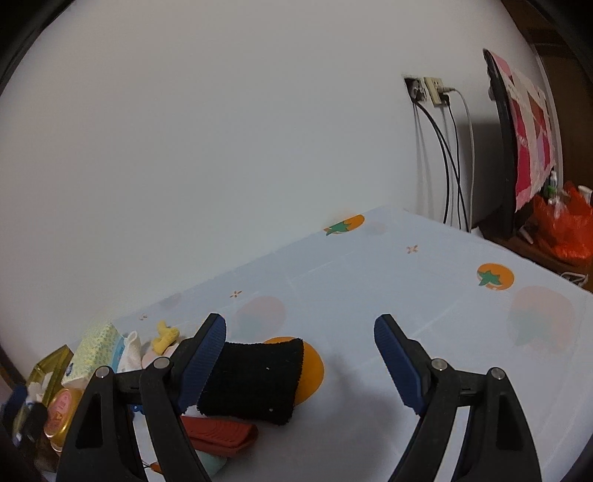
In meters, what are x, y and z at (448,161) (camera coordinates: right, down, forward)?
(0.429, -0.268, 0.510)

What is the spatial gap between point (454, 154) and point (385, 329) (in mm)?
684

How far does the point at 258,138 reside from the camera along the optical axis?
0.358m

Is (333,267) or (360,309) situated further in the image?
(333,267)

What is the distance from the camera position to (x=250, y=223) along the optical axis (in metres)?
0.411

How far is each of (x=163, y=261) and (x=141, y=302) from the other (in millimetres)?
113

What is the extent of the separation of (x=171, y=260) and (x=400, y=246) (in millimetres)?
399

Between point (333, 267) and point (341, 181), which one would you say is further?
point (341, 181)

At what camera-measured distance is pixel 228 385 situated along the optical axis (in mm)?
171

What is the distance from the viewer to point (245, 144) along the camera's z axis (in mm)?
356

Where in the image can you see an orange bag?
(565, 226)

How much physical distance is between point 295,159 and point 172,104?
25.2 cm

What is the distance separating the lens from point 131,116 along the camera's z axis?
0.261 m

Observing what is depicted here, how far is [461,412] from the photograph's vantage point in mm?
100

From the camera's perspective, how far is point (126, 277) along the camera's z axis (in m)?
0.360

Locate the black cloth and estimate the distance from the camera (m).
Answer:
(256, 378), 0.170 m

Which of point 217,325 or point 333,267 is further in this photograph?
point 333,267

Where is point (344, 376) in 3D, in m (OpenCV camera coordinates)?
(0.038, 0.101, 0.168)

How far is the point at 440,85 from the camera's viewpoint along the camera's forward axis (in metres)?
0.412
